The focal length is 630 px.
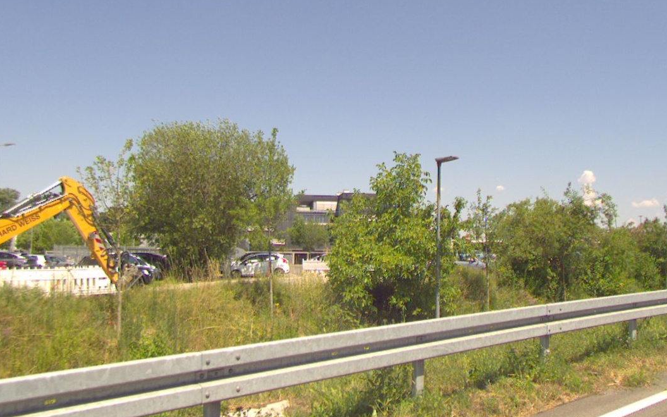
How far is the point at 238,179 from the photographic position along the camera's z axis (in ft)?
103

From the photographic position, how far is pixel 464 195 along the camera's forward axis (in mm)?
16676

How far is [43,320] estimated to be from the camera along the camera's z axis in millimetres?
11870

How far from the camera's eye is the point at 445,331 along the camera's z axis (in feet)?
59.2

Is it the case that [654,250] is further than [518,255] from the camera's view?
Yes

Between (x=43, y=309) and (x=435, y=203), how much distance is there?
1034cm

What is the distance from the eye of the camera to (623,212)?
26964mm

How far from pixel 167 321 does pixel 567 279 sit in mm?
16315

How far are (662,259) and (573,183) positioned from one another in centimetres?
977

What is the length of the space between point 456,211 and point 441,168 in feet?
3.88

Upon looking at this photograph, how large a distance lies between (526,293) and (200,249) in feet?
60.5

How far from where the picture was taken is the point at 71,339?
11804 millimetres

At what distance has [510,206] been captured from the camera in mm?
23406

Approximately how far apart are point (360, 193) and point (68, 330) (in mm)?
9354

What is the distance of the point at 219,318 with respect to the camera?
46.4ft

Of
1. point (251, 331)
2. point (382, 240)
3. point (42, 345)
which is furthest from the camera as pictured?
point (382, 240)

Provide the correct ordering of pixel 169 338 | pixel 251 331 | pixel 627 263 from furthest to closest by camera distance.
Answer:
pixel 627 263, pixel 251 331, pixel 169 338

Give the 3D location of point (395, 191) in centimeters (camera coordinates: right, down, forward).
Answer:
(173, -46, 1764)

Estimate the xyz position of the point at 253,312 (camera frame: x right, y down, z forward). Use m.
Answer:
(-1.96, 2.47, 15.36)

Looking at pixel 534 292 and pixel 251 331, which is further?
pixel 534 292

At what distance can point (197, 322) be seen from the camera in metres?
13.7

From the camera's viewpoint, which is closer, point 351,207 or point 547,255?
point 351,207

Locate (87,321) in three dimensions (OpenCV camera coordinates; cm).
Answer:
(-484, 215, 1222)
